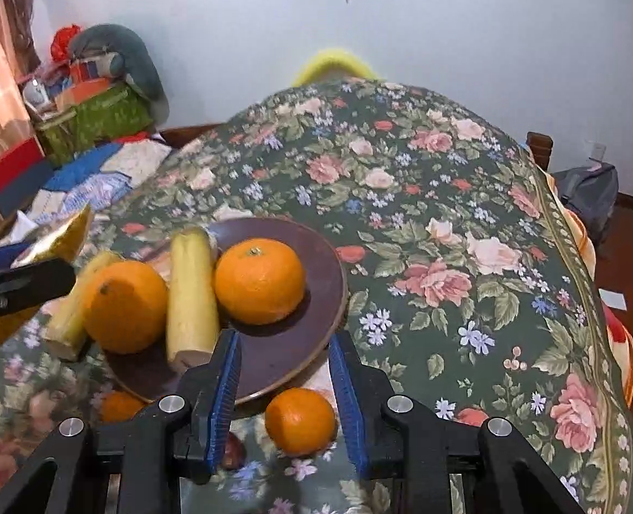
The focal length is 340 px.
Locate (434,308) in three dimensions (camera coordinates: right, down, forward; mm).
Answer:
(86, 37, 232)

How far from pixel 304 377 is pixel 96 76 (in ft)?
5.731

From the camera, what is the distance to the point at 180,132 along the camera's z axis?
917 millimetres

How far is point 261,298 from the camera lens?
0.686 ft

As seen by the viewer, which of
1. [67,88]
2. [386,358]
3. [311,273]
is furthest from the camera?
[67,88]

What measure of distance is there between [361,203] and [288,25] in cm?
120.8

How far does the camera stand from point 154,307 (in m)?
0.199

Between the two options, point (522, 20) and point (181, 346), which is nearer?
point (181, 346)

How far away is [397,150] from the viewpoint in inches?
17.32

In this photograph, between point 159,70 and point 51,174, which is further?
point 159,70

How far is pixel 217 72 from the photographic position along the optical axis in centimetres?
135.4

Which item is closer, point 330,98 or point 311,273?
point 311,273

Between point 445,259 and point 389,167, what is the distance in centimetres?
18.0

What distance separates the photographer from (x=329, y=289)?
238 millimetres

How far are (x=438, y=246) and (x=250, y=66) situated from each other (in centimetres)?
137.6

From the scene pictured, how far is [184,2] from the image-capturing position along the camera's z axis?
43.81 inches

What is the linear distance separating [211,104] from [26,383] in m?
1.577

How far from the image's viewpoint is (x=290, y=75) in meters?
1.309

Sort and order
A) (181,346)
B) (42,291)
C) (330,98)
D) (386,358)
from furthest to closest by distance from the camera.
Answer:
(330,98) > (386,358) > (181,346) > (42,291)

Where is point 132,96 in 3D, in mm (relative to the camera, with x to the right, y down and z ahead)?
(-909, -822, 1379)

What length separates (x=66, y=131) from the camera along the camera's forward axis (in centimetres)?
119.0

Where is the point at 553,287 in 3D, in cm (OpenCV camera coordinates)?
(21.3, 2.6, 24.5)

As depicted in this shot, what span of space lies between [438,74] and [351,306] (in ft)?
4.246
